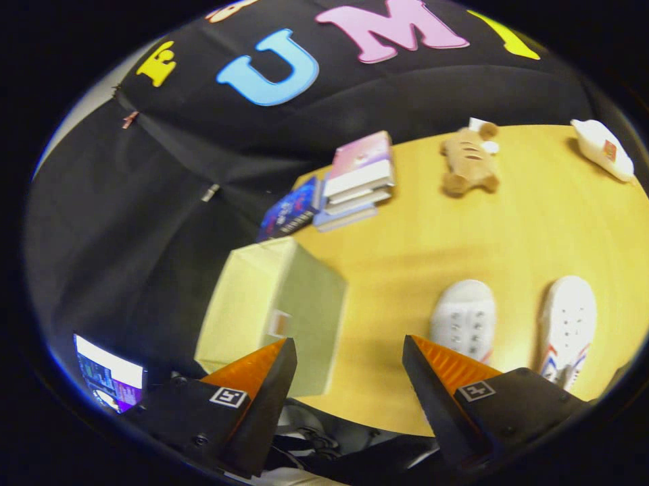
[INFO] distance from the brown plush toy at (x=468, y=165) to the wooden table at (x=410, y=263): 10.1 inches
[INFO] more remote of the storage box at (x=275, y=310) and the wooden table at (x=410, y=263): The wooden table
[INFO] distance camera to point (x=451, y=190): 14.7 inches
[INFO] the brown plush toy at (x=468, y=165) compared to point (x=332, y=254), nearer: The brown plush toy at (x=468, y=165)
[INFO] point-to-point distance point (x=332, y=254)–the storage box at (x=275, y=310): 10.7 inches
